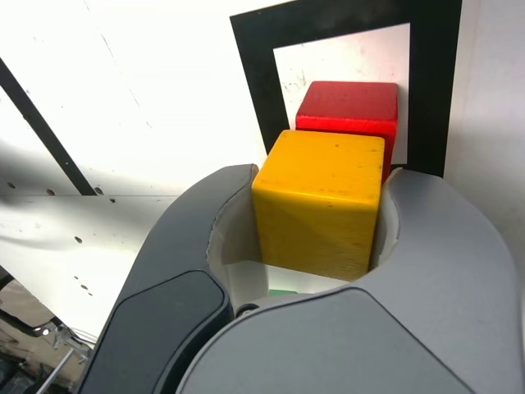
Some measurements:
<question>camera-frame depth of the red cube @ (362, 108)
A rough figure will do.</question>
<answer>13cm</answer>
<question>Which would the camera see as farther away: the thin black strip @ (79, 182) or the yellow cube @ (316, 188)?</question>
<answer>the thin black strip</answer>
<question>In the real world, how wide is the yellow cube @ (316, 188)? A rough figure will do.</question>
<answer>4cm</answer>
